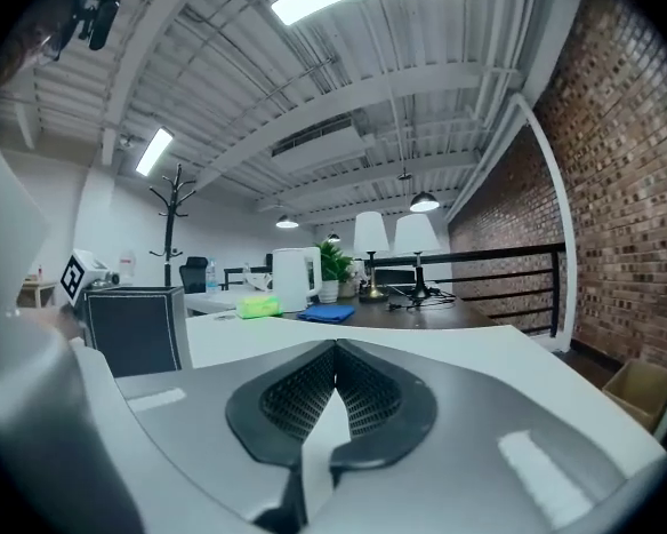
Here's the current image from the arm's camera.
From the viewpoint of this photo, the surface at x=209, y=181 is 2.73 m away.
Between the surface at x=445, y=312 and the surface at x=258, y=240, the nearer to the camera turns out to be the surface at x=445, y=312.
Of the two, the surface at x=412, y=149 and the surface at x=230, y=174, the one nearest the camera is the surface at x=412, y=149.
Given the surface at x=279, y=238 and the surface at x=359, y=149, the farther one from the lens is the surface at x=279, y=238.
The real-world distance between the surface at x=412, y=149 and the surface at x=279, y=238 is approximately 4.23 m.
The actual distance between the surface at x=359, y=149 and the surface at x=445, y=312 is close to 2.73 m.
